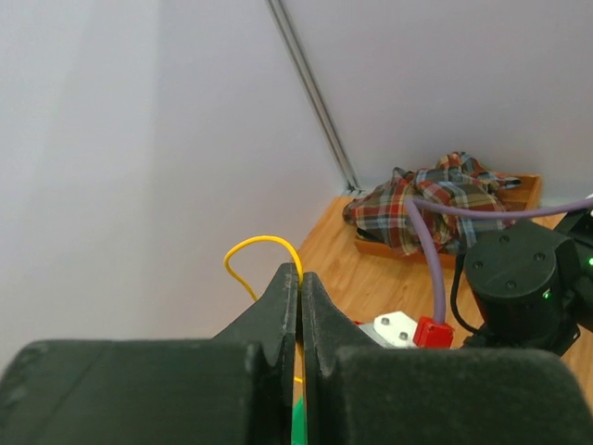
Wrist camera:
lens-to-spot at [204, 95] distance	82.2 centimetres
the spot at [310, 139] depth from viewpoint	108.5 centimetres
the spot at [526, 248] depth	26.5 centimetres
